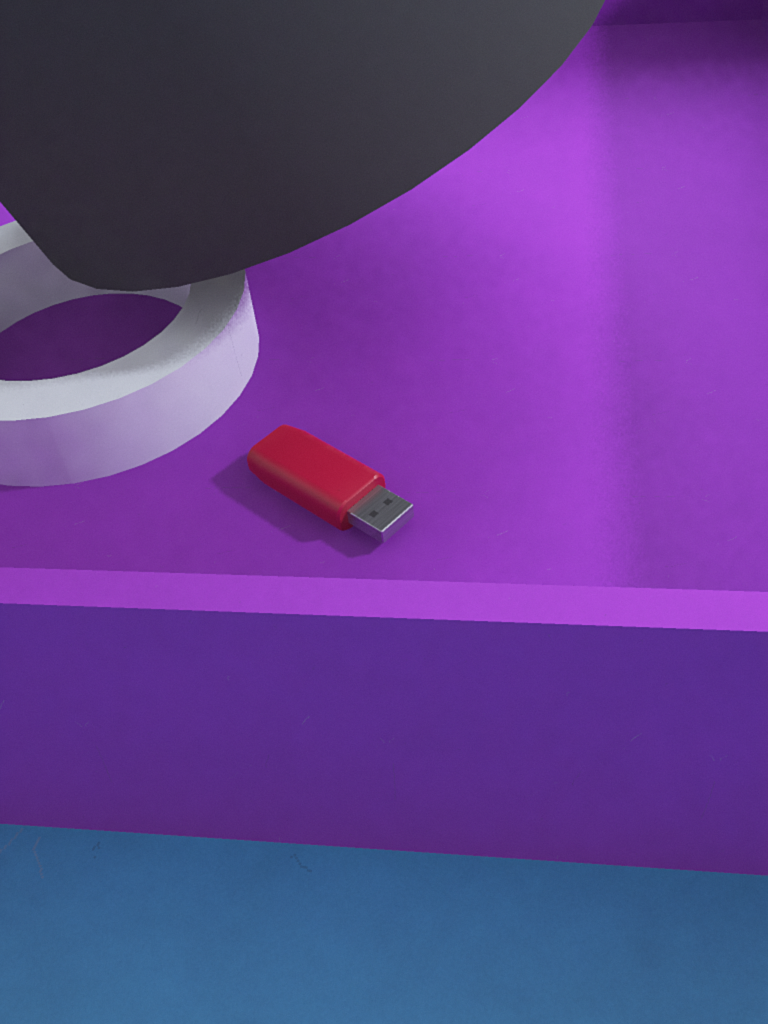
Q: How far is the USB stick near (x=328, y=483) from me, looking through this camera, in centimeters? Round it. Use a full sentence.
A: From the viewpoint of this photo, the USB stick near (x=328, y=483) is 27 centimetres away.
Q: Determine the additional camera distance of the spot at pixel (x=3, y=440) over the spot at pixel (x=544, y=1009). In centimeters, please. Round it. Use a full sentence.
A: Along the optical axis, the spot at pixel (x=3, y=440) is offset behind the spot at pixel (x=544, y=1009) by 9 centimetres.
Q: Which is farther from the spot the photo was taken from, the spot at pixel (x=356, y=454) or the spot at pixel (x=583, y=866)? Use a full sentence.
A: Ranking the spot at pixel (x=356, y=454) and the spot at pixel (x=583, y=866) by depth, the farther comes out as the spot at pixel (x=356, y=454).
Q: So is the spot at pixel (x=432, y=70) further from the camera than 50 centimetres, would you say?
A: no
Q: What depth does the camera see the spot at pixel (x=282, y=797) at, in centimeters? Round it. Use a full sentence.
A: The camera is separated from the spot at pixel (x=282, y=797) by 21 centimetres.
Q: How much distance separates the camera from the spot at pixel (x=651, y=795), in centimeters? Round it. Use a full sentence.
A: The spot at pixel (x=651, y=795) is at a depth of 19 centimetres.
